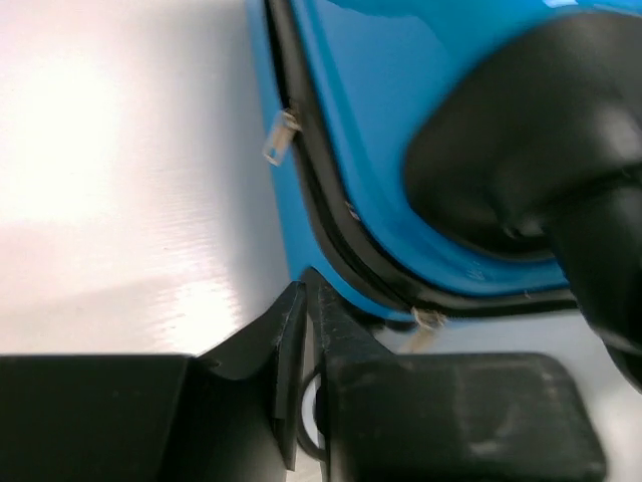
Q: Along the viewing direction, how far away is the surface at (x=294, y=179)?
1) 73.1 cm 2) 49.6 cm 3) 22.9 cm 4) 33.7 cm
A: 3) 22.9 cm
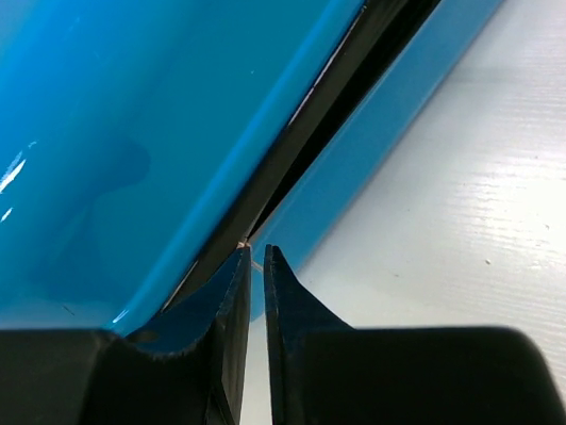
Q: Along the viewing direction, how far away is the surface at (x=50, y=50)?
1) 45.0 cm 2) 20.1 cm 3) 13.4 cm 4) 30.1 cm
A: 3) 13.4 cm
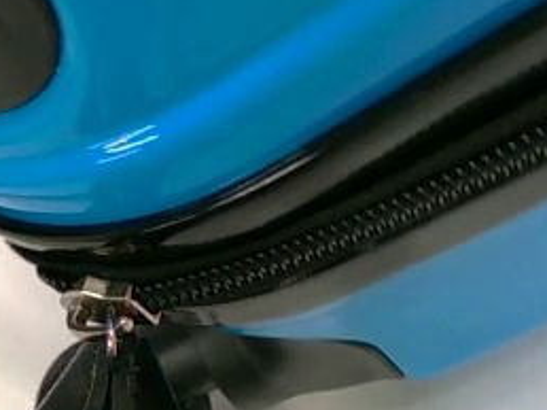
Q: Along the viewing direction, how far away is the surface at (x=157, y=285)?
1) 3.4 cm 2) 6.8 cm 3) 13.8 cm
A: 3) 13.8 cm
